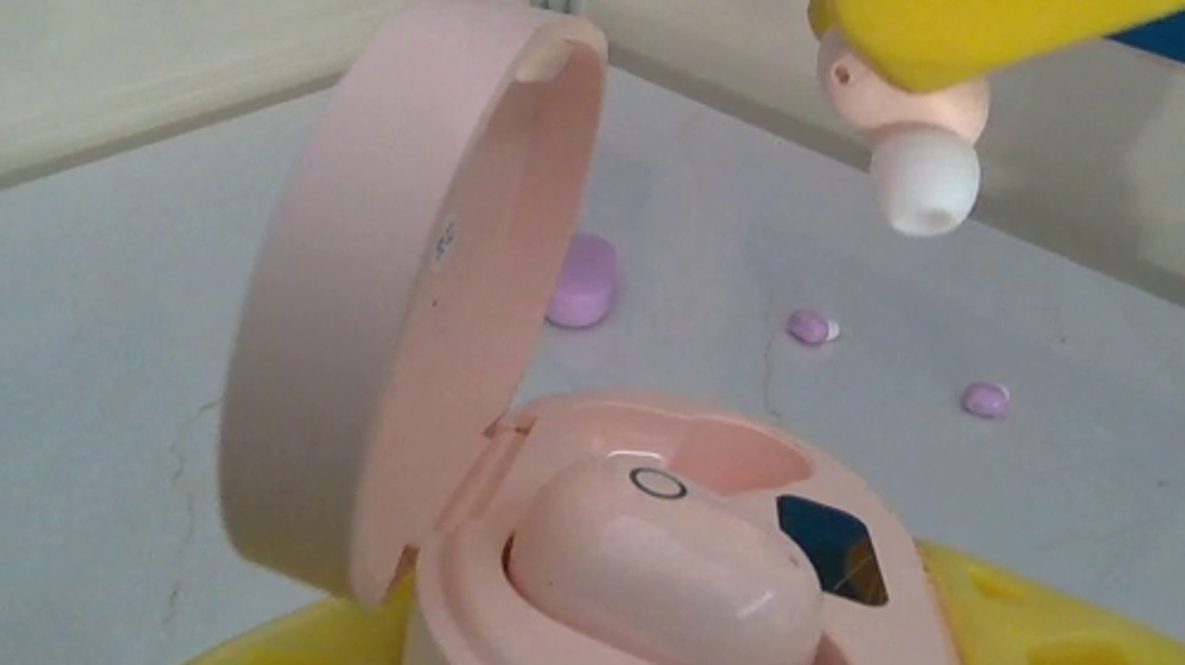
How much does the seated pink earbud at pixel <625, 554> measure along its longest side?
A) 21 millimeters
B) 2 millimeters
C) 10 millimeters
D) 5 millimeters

A)

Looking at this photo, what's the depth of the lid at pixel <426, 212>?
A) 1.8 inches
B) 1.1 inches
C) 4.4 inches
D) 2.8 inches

A)

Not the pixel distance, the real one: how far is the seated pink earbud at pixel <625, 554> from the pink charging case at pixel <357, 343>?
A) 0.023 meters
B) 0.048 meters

A)

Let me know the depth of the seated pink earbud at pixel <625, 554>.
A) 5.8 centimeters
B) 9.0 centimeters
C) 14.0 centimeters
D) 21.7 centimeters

A)

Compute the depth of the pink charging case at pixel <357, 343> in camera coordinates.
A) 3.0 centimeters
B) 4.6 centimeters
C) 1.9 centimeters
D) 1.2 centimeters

B)

